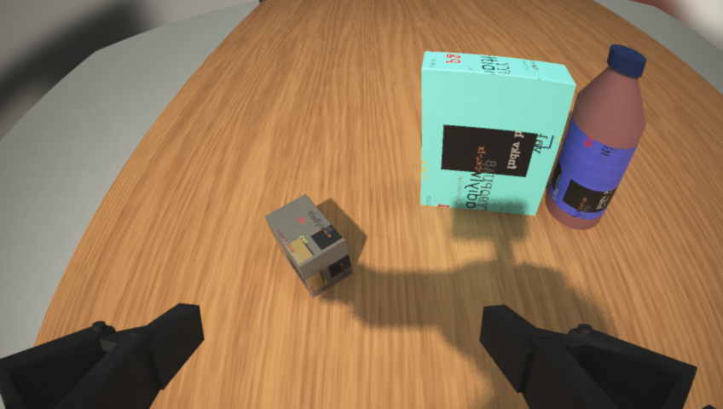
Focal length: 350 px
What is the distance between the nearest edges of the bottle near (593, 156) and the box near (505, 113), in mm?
14 millimetres.
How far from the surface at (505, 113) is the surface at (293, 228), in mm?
180 millimetres.
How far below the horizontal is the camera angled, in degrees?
47 deg.
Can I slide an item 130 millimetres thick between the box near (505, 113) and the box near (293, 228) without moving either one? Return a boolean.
False
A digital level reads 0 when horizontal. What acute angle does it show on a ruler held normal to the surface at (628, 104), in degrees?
30 deg.
